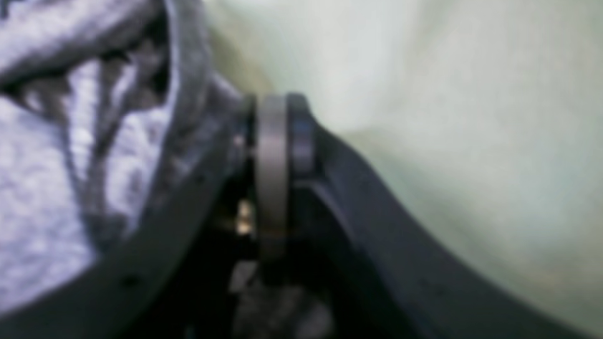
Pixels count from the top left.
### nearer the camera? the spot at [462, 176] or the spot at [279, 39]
the spot at [462, 176]

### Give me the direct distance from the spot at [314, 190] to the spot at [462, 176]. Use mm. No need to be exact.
70 mm

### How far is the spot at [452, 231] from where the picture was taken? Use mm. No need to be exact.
132 mm

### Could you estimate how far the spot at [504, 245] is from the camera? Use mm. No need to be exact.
127 mm

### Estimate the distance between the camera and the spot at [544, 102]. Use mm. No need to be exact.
132 mm

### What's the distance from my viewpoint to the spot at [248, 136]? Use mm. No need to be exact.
96 mm

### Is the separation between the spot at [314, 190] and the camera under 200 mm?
yes

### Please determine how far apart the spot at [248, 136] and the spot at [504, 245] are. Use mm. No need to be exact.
88 mm

